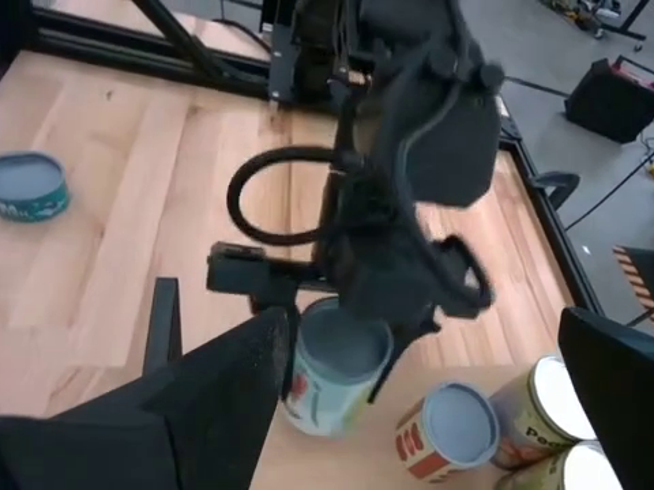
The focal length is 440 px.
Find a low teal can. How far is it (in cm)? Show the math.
Location: (21, 177)
Opposite edges: (15, 153), (33, 221)
Span in the image = √((33 - 15)² + (221 - 153)²) = 70 px
Actual span ≈ 7.0 cm
Depth = focal length · actual span / span in the image = 440 · 7.0 / 70 = 44.0 cm
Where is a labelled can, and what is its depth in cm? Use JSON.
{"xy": [545, 423], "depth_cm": 32.1}
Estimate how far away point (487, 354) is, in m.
0.513
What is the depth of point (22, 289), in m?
0.382
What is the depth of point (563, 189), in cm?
75.6
